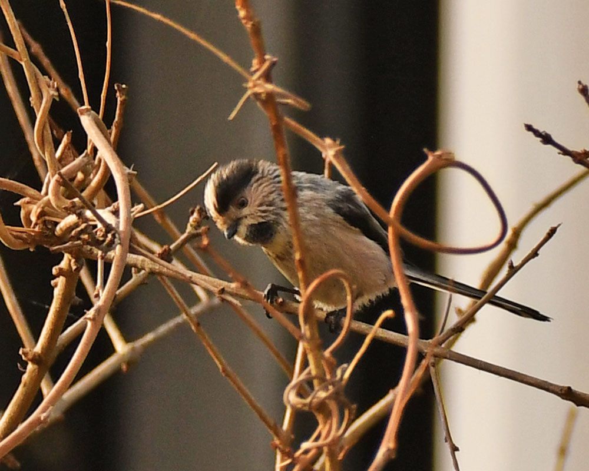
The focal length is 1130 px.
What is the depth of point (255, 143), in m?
0.508
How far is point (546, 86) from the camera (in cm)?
44.6
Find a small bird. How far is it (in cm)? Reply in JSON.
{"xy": [322, 235], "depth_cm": 42.0}
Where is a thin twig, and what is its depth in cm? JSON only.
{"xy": [123, 359], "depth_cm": 36.5}
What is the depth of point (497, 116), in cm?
46.7
